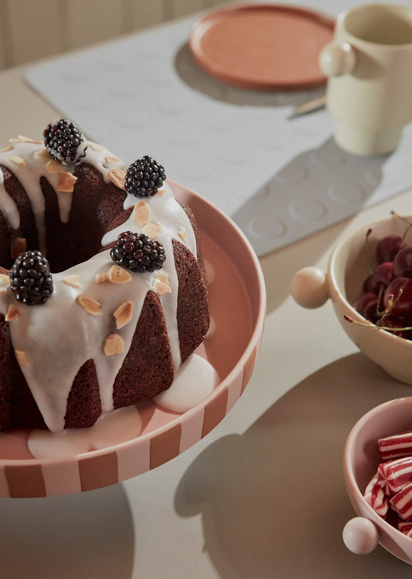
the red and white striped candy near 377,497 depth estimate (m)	0.473
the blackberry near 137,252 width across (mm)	19
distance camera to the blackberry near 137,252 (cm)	47.0
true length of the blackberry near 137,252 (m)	0.026
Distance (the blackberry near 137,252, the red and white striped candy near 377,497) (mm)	165
